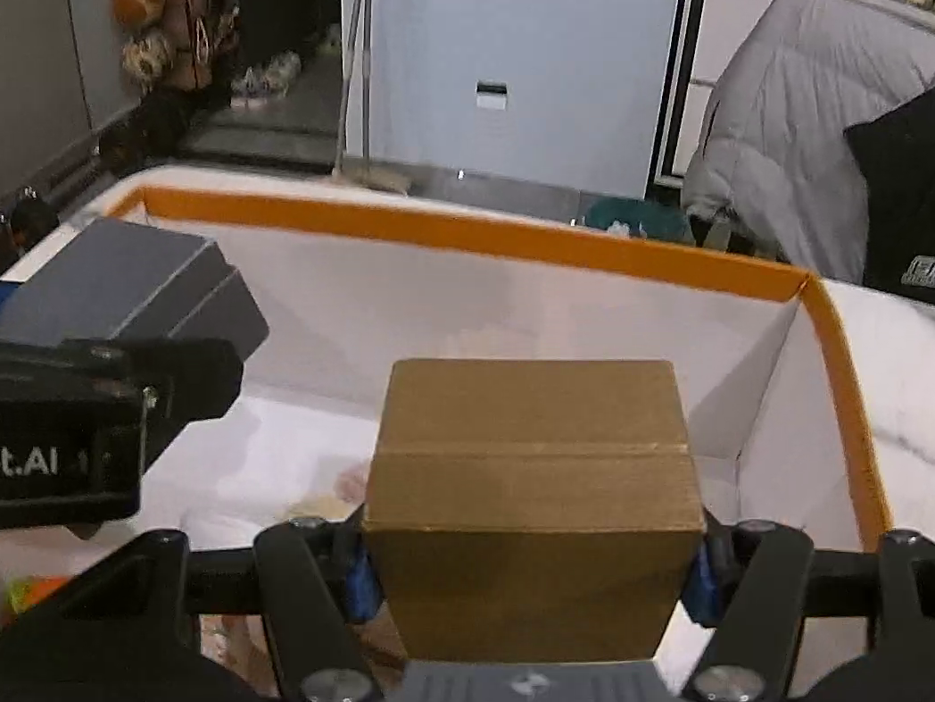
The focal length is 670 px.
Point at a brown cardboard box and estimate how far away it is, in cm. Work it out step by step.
Position in the image: (533, 501)
Edges: (363, 510), (702, 512)
Apparent size = √((702 - 363)² + (512 - 510)²) = 339 px
Real size ≈ 5.3 cm
Depth = focal length × real size / apparent size = 670 × 5.3 / 339 = 10.5 cm
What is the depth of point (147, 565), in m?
0.076
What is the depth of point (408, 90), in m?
1.792
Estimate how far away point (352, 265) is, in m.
0.267
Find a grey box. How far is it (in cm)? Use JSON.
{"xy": [127, 287], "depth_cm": 13.7}
